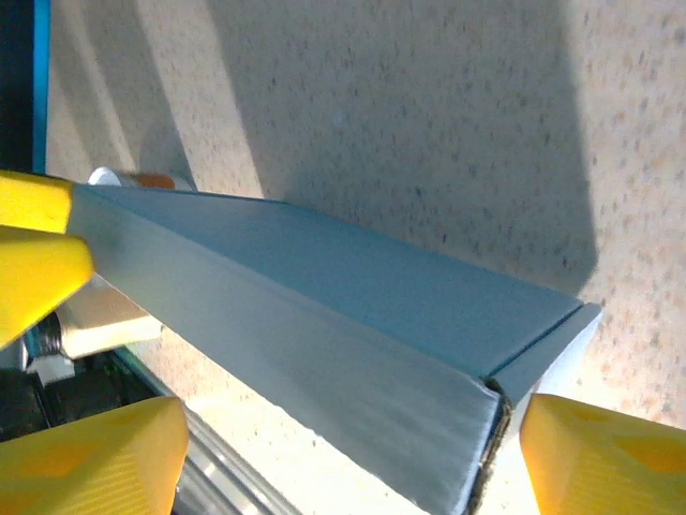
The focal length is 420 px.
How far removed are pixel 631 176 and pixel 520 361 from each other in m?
0.124

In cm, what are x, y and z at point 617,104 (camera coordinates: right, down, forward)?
(11.5, -6.6, 17.4)

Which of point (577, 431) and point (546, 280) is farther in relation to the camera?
point (546, 280)

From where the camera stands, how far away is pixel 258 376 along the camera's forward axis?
4.69 inches

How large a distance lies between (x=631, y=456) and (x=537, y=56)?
0.595ft

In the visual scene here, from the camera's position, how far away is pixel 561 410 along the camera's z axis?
79mm

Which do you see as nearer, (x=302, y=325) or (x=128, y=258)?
(x=302, y=325)

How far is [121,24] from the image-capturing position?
0.399 m

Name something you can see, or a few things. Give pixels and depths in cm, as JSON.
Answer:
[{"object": "box", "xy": [322, 300], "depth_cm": 10.6}]

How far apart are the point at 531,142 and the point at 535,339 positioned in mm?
117

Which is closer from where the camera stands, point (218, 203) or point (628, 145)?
point (628, 145)

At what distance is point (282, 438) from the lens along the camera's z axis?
32.0cm

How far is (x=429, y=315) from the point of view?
11.4cm

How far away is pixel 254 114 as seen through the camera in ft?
0.994

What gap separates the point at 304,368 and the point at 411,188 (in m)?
0.152

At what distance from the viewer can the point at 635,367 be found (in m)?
0.180

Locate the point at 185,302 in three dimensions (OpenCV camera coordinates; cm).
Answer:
(-5.2, 1.3, 13.9)

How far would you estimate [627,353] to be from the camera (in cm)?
18.1
